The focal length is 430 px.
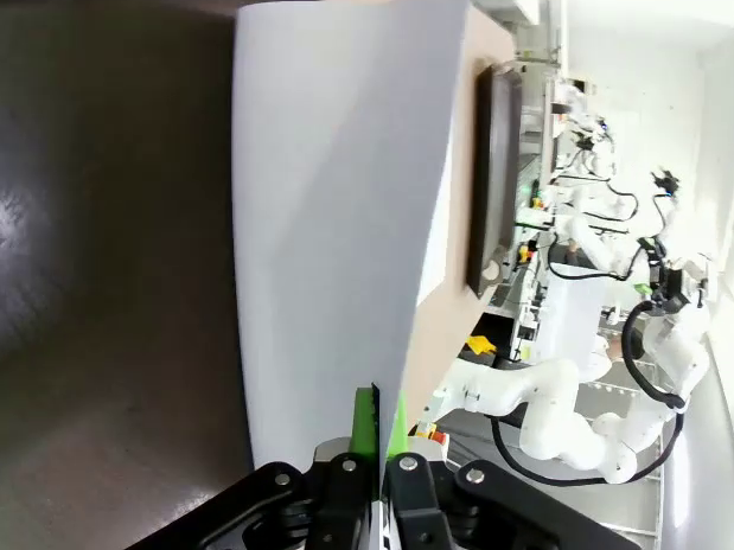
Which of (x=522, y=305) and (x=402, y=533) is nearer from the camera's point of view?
(x=402, y=533)

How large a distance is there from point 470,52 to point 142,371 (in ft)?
1.80

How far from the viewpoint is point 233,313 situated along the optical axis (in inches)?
8.90

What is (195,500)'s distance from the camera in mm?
216

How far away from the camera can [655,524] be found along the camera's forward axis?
2.69 meters

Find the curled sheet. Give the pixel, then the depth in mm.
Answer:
[336, 205], 154 mm

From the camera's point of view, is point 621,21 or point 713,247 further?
point 621,21

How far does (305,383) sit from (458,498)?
0.11m

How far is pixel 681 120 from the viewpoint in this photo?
13.255 ft

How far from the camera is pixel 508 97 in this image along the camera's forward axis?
2.506ft

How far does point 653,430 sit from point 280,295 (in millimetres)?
1122

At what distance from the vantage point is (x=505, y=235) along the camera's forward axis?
0.90 m

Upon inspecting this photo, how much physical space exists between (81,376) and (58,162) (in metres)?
0.09

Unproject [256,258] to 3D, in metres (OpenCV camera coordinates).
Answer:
(-0.050, -0.007, 0.190)

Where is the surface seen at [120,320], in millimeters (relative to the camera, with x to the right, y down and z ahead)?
(-106, 19, 162)

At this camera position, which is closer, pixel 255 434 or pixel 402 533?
pixel 402 533

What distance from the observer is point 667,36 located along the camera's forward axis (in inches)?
140.34

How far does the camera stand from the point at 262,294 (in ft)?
0.64
